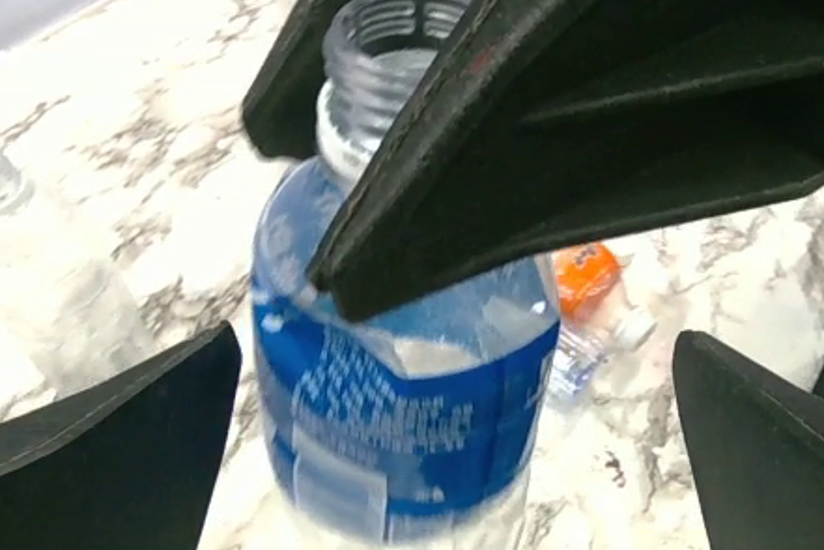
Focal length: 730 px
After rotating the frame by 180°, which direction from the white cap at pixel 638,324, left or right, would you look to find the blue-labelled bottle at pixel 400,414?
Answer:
right
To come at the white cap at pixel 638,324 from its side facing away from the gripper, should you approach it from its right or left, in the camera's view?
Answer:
right
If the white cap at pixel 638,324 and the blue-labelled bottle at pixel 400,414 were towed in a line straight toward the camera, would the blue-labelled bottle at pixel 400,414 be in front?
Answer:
yes
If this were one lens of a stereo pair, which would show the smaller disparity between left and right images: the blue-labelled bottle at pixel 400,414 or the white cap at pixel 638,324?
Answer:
the white cap
